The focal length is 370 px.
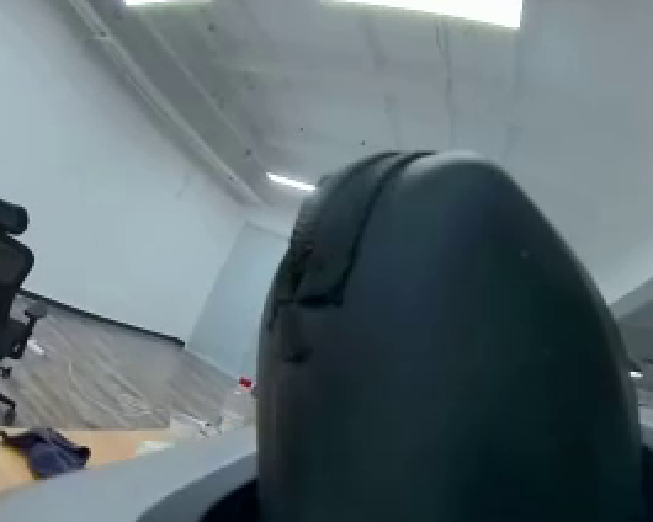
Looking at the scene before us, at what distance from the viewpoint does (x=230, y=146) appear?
574.7 centimetres

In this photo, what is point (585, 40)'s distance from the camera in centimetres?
194.8

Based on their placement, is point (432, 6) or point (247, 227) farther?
point (247, 227)

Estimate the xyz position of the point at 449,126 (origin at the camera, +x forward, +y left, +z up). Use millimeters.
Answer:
(3798, -1294, 1508)

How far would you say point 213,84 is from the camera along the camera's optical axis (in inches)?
195.90

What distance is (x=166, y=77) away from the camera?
4.400m

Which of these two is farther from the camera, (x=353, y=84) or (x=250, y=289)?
(x=250, y=289)

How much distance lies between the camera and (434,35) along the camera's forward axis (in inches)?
108.85

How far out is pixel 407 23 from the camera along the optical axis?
280.2 cm

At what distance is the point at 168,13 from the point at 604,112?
4.798 metres

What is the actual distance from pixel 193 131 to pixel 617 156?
16.912ft

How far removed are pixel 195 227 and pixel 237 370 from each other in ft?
7.462

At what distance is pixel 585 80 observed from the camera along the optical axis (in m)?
2.243

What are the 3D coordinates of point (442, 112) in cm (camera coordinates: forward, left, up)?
(365.8, -116.1, 161.5)

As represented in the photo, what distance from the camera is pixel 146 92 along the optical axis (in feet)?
14.965

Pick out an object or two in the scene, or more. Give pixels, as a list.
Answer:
- zipper (301, 291)

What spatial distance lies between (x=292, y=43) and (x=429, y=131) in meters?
1.847

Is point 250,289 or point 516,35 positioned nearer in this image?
point 516,35
